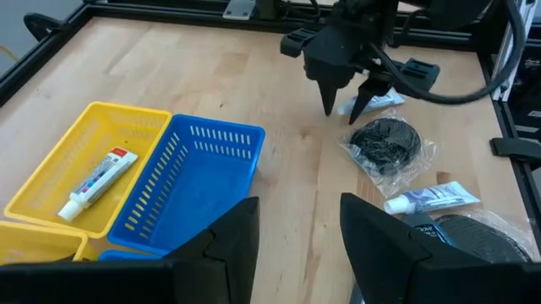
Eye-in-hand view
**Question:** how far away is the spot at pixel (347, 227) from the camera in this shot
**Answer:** 9.6 centimetres.

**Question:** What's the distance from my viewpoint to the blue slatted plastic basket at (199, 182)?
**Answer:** 32.8 centimetres.

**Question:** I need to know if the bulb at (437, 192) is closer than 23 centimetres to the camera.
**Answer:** I can't find the bulb in this picture.

